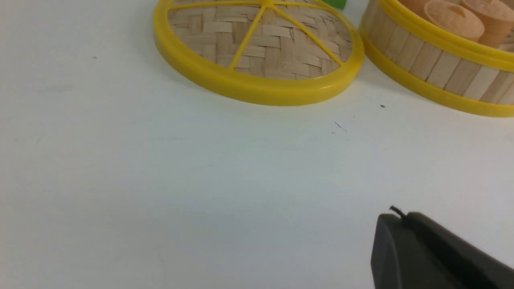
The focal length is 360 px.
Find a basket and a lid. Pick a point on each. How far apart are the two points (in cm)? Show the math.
Basket: pixel (437, 72), depth ≈ 35.4 cm
Lid: pixel (257, 86), depth ≈ 31.0 cm
Offset in the image plane ≈ 17.6 cm
Depth offset = 35.4 − 31.0 = 4.4 cm
Straight-line distance = √(offset in the image plane² + depth offset²) = √(17.6² + 4.4²) = 18.1 cm
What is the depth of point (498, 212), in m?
0.28
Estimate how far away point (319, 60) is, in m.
0.35
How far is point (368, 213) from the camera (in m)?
0.25
